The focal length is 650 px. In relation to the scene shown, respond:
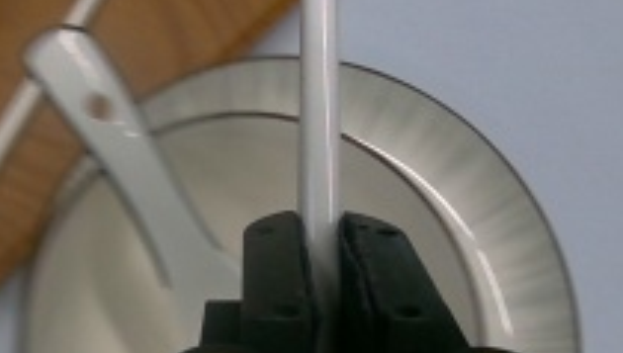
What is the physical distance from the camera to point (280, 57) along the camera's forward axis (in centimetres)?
23.0

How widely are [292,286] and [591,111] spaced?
0.258 m

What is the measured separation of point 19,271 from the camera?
20.6cm

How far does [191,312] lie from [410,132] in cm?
11.5

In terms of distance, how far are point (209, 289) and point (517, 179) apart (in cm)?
12.6

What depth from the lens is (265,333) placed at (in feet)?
0.244

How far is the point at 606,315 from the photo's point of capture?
0.877ft

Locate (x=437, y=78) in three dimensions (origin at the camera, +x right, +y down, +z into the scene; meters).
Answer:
(0.053, -0.041, 0.284)

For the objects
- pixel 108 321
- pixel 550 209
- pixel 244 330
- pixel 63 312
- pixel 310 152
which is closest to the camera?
pixel 244 330

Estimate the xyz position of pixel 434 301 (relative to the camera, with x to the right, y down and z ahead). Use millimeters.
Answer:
(15, 15, 80)

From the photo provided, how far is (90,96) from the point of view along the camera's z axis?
150 millimetres

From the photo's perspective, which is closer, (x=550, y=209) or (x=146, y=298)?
(x=146, y=298)

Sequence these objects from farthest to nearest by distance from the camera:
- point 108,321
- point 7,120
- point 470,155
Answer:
point 470,155 → point 7,120 → point 108,321

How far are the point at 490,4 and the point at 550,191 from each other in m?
0.090

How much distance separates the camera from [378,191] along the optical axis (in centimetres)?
18.3

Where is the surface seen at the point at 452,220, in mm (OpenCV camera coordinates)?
(52, 17, 245)

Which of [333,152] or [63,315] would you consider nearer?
[333,152]

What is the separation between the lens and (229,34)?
0.259 meters

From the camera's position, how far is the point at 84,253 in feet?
0.518

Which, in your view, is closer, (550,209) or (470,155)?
(470,155)

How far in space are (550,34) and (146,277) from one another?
22.5 cm

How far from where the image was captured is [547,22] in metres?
0.312

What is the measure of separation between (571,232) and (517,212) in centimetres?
5.2
